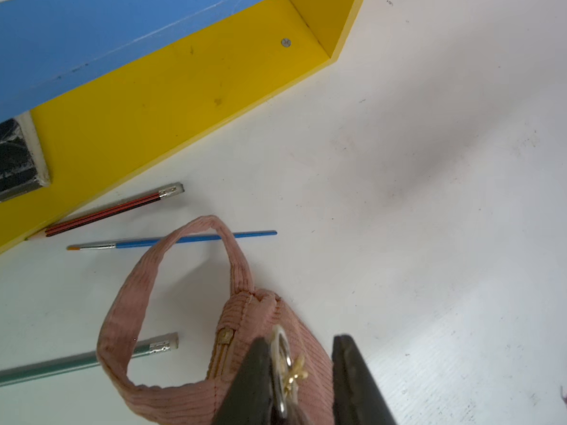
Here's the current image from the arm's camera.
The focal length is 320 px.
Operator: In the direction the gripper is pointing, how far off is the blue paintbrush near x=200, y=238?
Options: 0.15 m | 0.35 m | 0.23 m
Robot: 0.15 m
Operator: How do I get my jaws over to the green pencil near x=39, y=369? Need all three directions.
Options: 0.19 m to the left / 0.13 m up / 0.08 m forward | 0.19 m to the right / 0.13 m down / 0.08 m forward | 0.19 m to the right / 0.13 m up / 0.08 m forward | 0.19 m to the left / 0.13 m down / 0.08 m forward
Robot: 0.19 m to the left / 0.13 m down / 0.08 m forward
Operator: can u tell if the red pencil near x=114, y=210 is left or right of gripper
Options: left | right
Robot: left
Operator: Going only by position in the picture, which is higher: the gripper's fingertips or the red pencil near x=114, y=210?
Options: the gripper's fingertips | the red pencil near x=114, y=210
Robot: the red pencil near x=114, y=210
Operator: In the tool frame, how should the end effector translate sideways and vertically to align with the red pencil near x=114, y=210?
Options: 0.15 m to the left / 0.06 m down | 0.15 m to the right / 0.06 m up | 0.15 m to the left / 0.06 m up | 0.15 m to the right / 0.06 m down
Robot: 0.15 m to the left / 0.06 m down
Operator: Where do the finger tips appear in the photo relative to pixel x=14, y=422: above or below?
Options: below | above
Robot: above
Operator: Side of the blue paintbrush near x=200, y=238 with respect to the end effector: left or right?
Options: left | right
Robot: left
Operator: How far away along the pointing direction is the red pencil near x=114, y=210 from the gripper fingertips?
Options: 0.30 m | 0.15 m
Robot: 0.15 m
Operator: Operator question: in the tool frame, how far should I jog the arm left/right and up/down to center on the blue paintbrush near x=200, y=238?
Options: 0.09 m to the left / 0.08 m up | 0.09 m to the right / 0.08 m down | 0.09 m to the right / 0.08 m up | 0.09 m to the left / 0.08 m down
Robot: 0.09 m to the left / 0.08 m down
